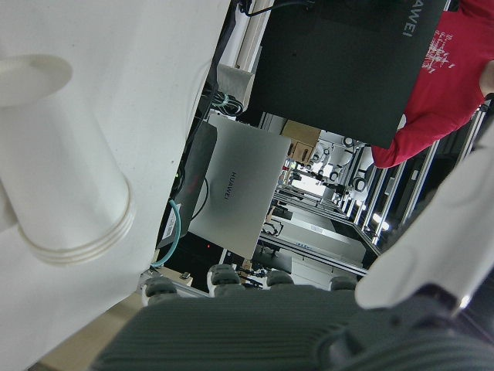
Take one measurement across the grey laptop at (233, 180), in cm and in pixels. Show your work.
Actual size ≈ 29.8 cm
Endpoints: (213, 242), (251, 127)
Size in the image = sqrt((251 - 213)^2 + (242 - 127)^2) = 121 px
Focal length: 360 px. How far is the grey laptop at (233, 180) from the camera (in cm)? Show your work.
Depth = focal length * actual size / size in the image = 360 * 29.8 / 121 = 88.7 cm
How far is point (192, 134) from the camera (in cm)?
64.0
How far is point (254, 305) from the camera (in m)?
0.095
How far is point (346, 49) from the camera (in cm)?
69.0
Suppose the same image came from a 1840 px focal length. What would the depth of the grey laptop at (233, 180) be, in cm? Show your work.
Depth = focal length * actual size / size in the image = 1840 * 29.8 / 121 = 453.2 cm
